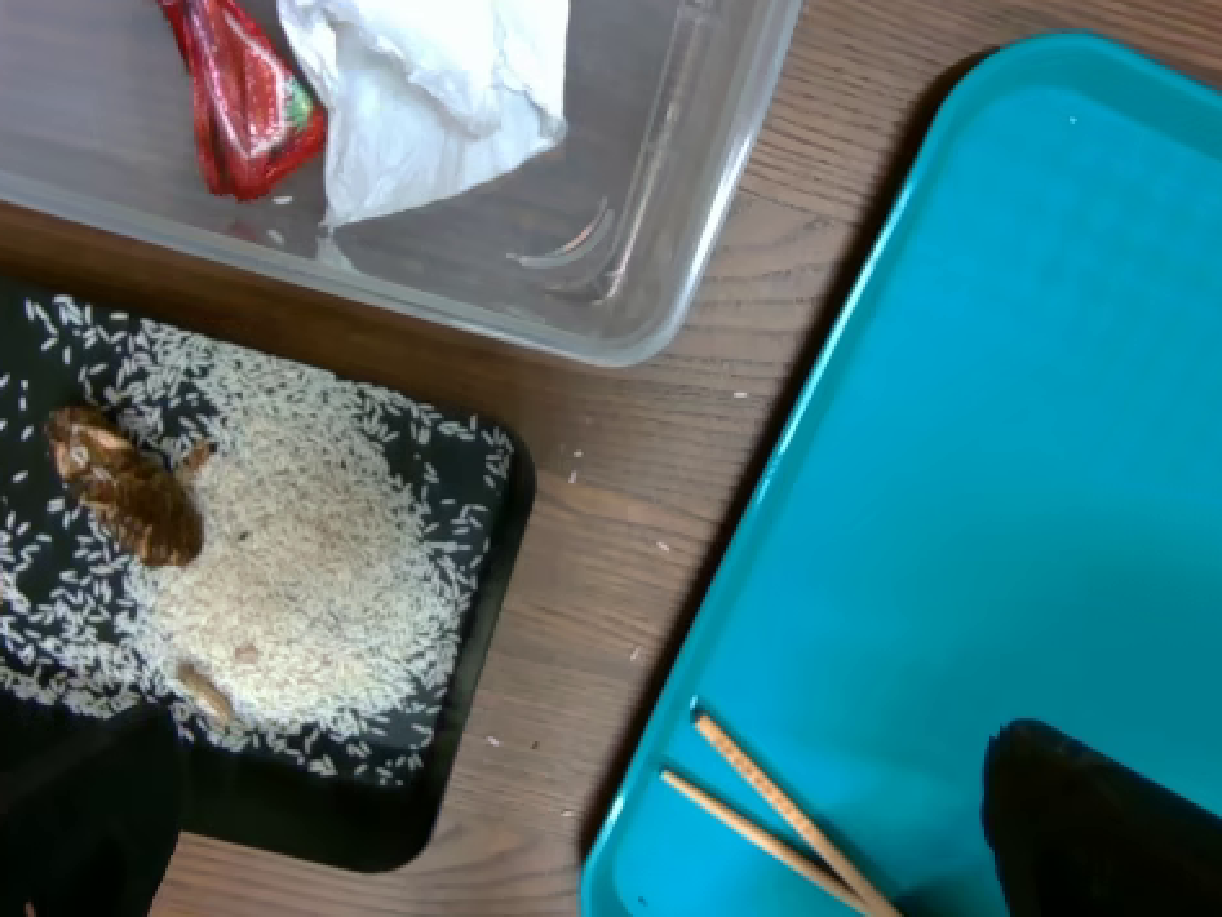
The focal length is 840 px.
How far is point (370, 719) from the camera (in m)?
0.348
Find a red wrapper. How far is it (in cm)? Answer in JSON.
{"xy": [262, 120], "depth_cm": 27.6}
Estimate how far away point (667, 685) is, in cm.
34.2
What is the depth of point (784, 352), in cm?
32.4
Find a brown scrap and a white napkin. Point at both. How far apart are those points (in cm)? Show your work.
Brown scrap: pixel (135, 499), depth ≈ 30.4 cm
White napkin: pixel (427, 60), depth ≈ 26.3 cm
Difference in the image plane ≈ 18.1 cm
Depth difference = 30.4 − 26.3 = 4.1 cm
Straight-line distance = √(difference in the image plane² + depth difference²) = √(18.1² + 4.1²) = 18.6 cm
